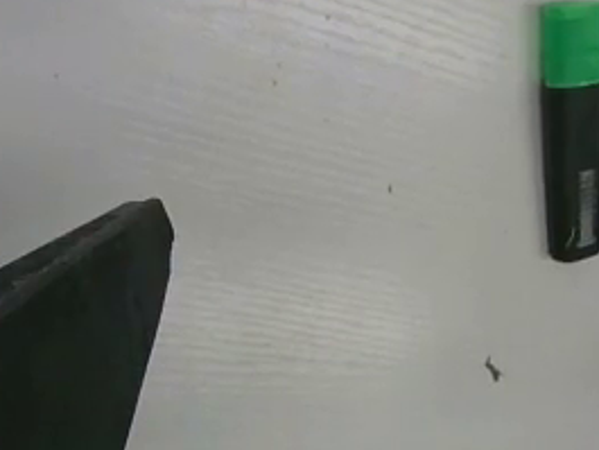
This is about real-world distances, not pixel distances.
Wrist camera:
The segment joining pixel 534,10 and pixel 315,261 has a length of 12.8cm.
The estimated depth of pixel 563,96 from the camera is 32.8cm.
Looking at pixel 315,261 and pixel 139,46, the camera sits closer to pixel 139,46.
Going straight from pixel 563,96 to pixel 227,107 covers 13.1cm.
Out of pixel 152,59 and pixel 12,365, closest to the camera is pixel 12,365.
